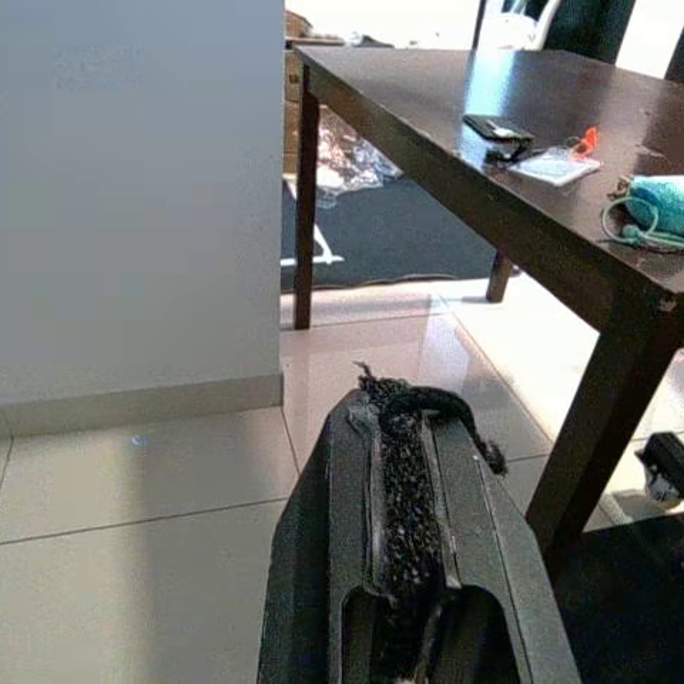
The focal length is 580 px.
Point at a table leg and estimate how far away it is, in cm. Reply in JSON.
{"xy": [641, 338], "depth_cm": 42.6}
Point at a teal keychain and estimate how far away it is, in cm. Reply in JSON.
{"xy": [679, 205], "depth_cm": 46.2}
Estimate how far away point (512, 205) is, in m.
0.547
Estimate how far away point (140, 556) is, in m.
0.898
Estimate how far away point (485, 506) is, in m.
0.074
